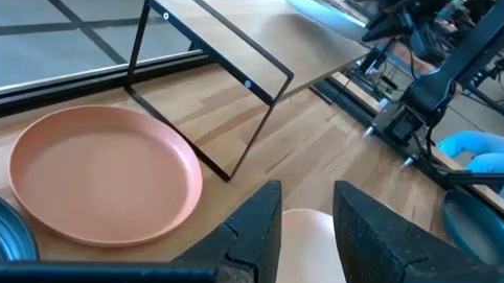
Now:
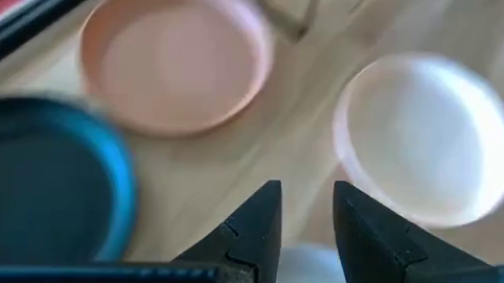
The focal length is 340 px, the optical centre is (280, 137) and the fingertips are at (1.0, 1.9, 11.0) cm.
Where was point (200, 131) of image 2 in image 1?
[118, 244]
